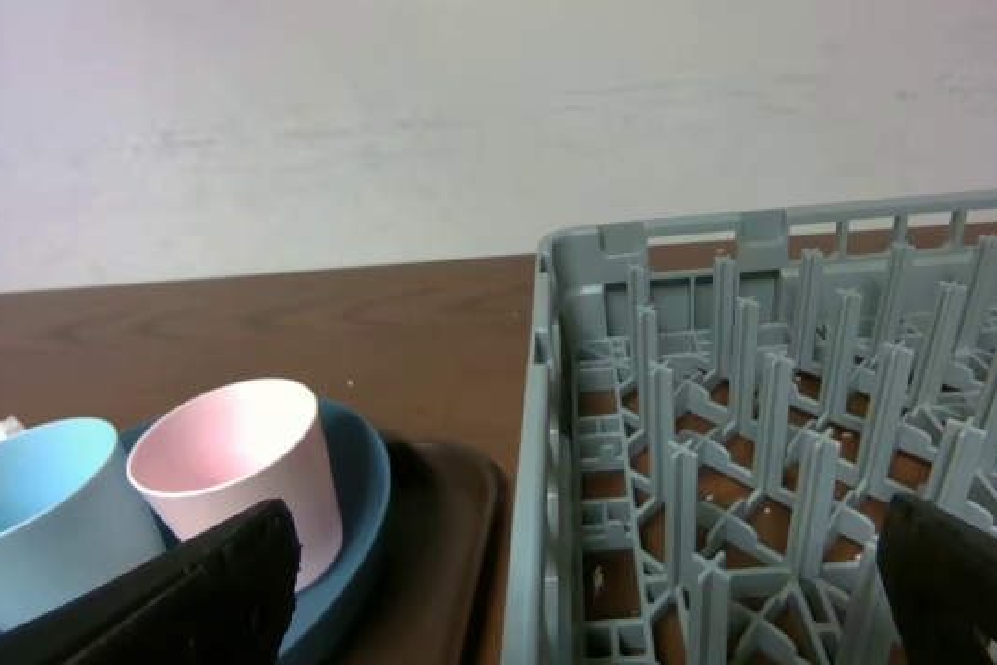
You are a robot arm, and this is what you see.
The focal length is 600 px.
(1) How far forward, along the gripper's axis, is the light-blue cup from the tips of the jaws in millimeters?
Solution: 105 millimeters from the fingertips.
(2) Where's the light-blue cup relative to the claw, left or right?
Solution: Hmm, left.
